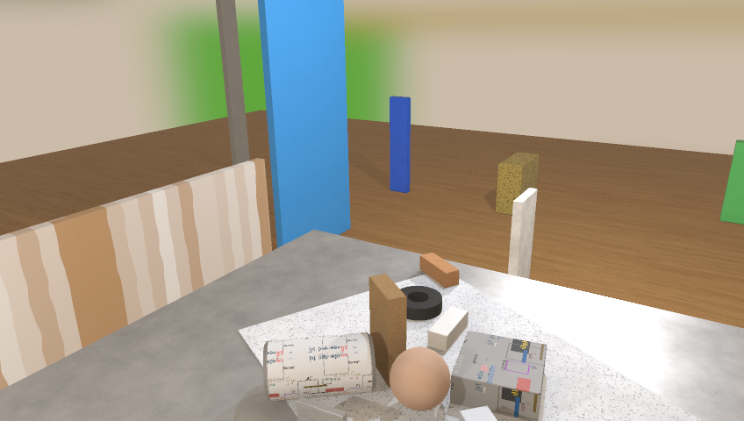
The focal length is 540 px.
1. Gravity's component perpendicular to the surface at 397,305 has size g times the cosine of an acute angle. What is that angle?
90 deg
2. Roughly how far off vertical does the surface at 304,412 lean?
0 deg
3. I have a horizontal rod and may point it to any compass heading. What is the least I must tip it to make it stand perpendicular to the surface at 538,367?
90 deg
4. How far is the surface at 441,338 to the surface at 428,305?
3 inches
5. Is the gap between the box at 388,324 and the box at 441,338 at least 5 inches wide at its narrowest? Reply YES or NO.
NO
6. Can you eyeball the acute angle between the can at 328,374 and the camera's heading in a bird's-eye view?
83 deg
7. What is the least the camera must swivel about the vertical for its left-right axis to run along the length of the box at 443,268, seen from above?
64 deg
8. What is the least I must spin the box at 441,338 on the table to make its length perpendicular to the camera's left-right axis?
31 deg
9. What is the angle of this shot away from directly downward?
71 deg
